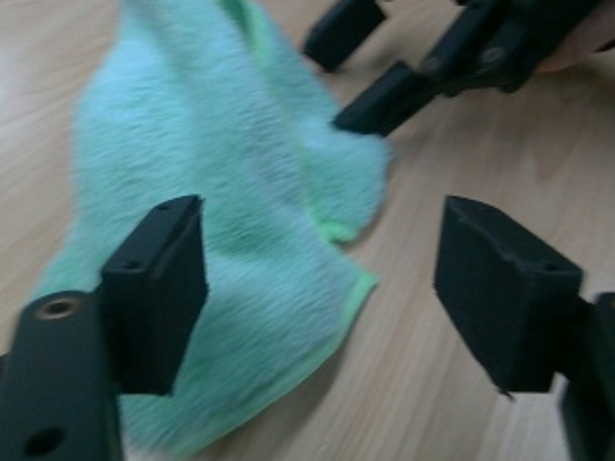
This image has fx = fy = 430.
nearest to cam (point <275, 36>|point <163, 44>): point <163, 44>
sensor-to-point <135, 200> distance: 139 mm
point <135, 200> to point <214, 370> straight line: 62 mm
